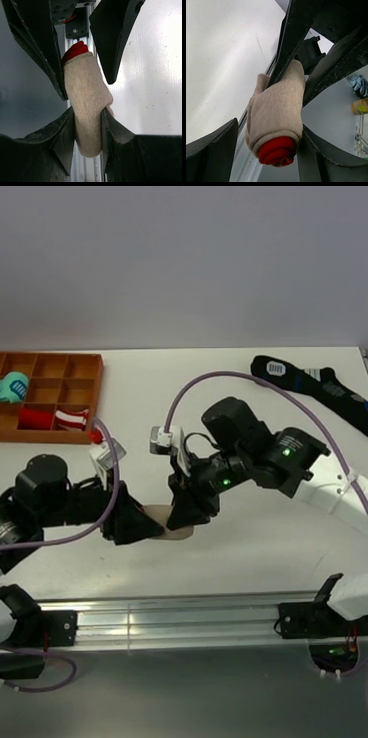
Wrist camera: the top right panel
Input: State the distance between the gripper fingertips and the beige knitted socks at <276, 112>.
(A) 4.2 cm (B) 13.6 cm (C) 7.6 cm (D) 24.4 cm
Output: A
